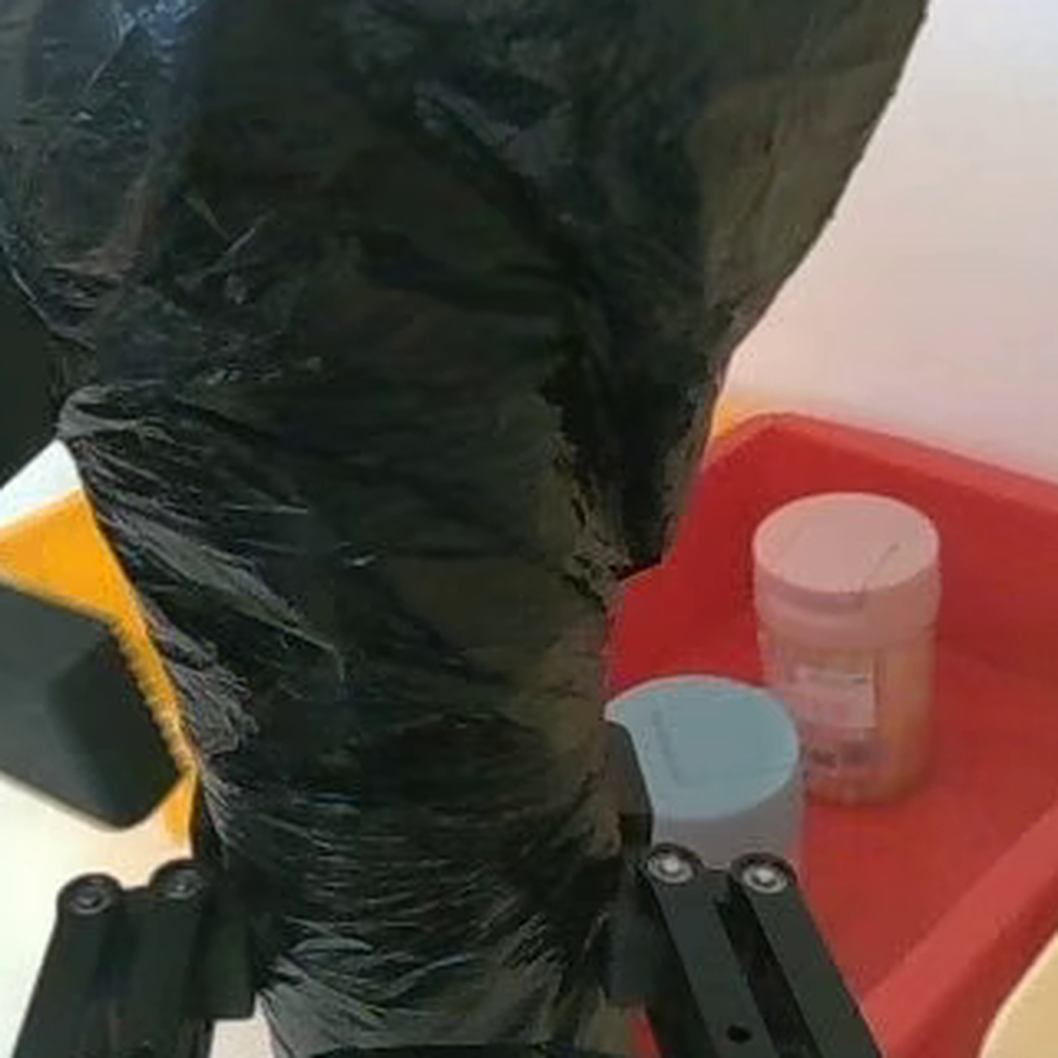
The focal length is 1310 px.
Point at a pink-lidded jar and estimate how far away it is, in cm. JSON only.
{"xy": [848, 563], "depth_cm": 35.7}
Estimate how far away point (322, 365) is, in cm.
8.5
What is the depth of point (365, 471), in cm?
9.2
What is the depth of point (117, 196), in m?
0.08
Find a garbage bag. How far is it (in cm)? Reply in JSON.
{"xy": [408, 209], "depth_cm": 7.8}
